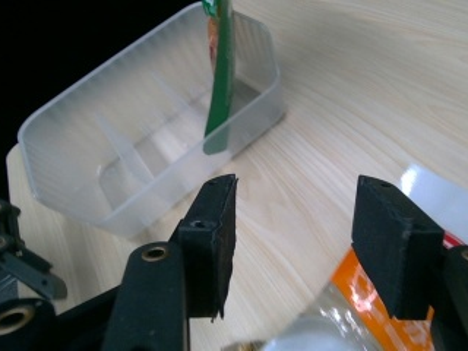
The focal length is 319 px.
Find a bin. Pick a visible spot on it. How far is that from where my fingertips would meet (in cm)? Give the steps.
Where the fingertips would meet: pixel (289, 194), depth ~ 11.2 cm
Bin: pixel (145, 154), depth ~ 37.4 cm
Ahead = object depth - fingertip depth = 37.4 - 11.2 = 26.2 cm
Right of the fingertips ~ -14.9 cm
Down from the fingertips ~ -3.1 cm
Distance = sqrt(ahead**2 + right**2 + down**2) = sqrt(26.2**2 + (-14.9)**2 + (-3.1)**2) = 30.3 cm
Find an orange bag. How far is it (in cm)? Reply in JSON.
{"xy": [363, 291], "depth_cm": 18.7}
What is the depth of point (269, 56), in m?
0.305
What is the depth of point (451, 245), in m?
0.177
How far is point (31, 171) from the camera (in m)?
0.271
